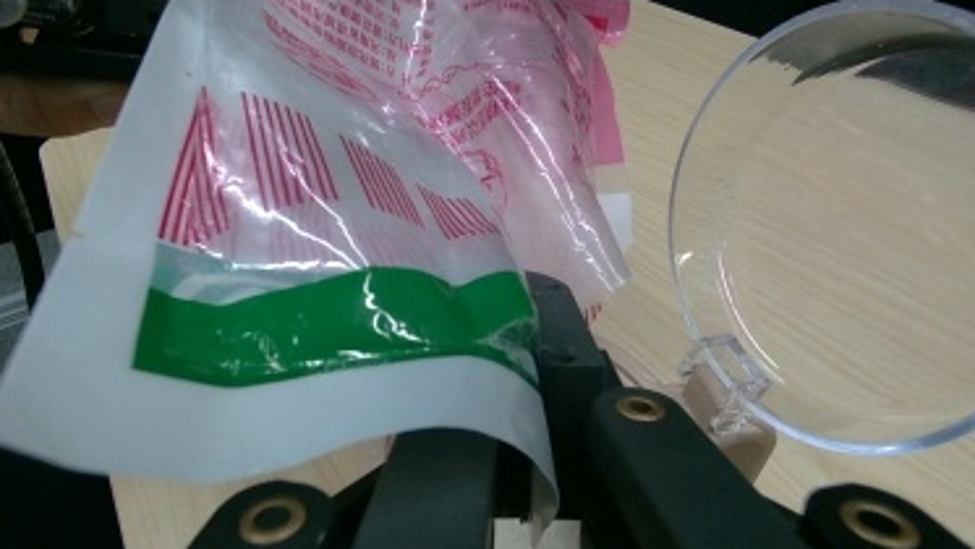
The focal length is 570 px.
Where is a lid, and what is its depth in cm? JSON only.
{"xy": [822, 330], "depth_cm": 27.1}
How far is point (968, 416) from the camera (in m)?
0.086
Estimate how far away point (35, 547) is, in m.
0.286
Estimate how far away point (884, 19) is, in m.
0.094
